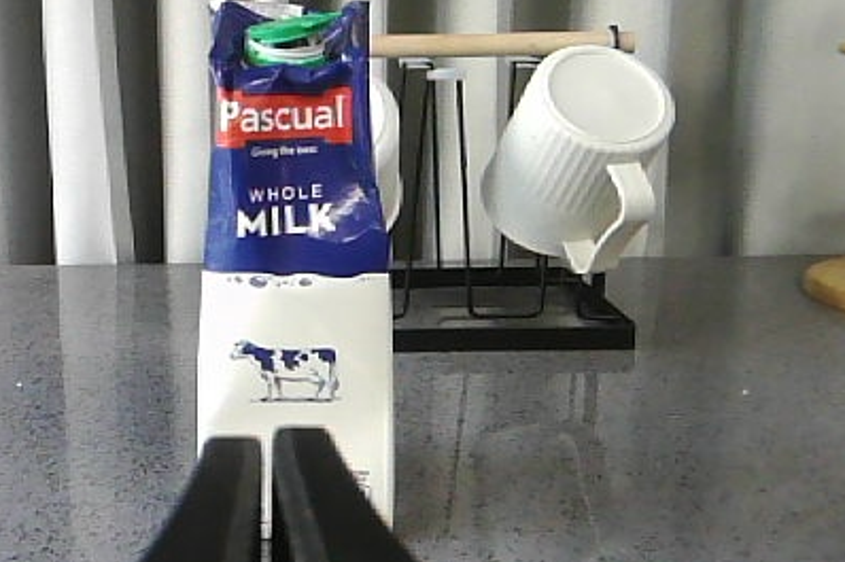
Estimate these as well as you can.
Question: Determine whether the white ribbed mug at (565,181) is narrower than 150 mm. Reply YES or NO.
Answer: YES.

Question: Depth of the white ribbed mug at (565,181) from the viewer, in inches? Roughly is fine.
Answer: 22

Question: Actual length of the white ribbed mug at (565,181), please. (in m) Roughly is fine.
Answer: 0.12

